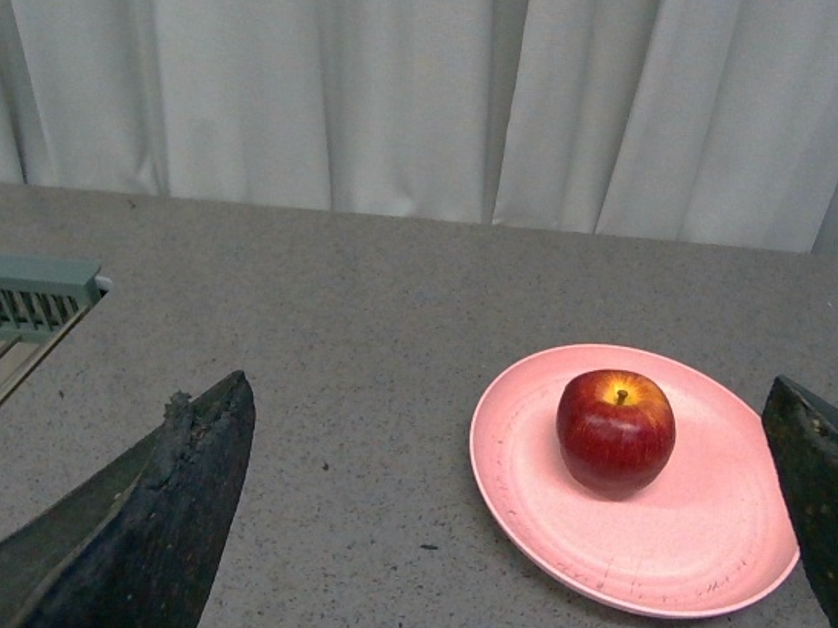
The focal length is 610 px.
how to center the jaws on the plate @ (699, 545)? left or right, up or down, how much
Report lengths in millimeters. Count right and up as positive.
=> 153, -277
What's the remaining forward stroke to the apple? Report lengths in millimeters.
=> 207
How far do the fingertips need to slide left or right to match up with the apple? Report lengths in millimeters. Count right as positive.
=> 97
After a 100 mm push forward along its pointing axis, is the end effector still shy of the plate?
=> Yes.
